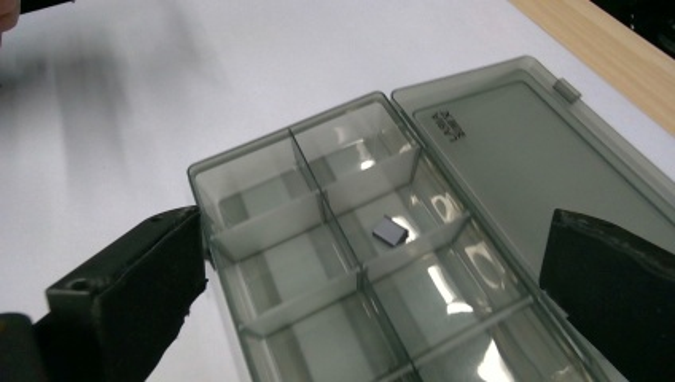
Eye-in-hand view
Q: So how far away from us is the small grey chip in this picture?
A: 0.21 m.
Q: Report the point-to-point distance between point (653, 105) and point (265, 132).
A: 0.30 m.
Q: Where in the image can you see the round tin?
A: Not found.
